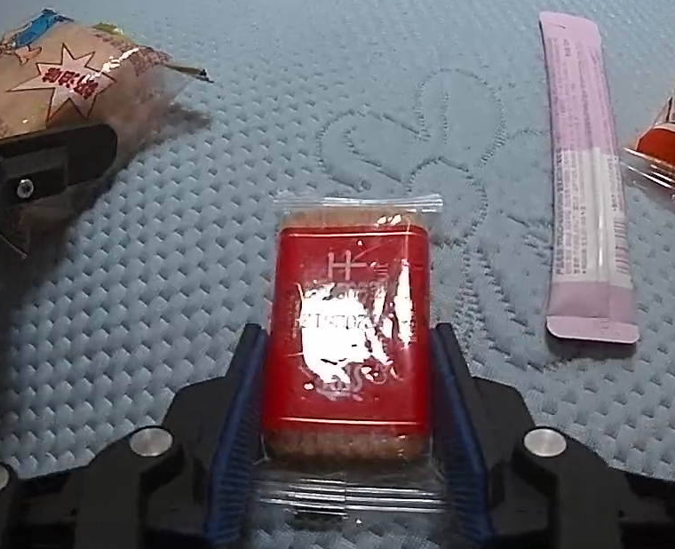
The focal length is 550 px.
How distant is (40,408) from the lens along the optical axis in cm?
12.7

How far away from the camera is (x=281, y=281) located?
0.407 ft

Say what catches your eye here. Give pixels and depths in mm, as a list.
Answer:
- red biscuit pack [345, 330]: 117 mm
- pink stick sachet [585, 179]: 144 mm

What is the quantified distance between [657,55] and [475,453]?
0.598ft

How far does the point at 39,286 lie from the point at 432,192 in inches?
4.68

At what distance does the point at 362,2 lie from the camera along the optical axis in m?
0.205

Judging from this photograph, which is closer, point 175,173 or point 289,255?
point 289,255

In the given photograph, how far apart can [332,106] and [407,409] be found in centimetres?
10.7

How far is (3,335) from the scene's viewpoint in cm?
13.8

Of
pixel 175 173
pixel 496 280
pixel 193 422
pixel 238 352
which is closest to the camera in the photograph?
pixel 193 422

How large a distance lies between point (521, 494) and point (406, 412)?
3.7 cm

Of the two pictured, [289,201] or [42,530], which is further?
[289,201]

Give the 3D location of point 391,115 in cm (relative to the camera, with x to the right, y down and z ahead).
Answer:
(1.7, -5.1, 17.0)

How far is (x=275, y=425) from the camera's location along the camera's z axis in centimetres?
10.9

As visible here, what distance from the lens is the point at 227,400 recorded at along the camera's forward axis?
3.69 inches

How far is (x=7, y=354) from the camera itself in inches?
5.31

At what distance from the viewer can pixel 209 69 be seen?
0.623 feet

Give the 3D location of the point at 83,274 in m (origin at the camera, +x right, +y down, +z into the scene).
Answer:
(-0.073, 0.001, 0.147)
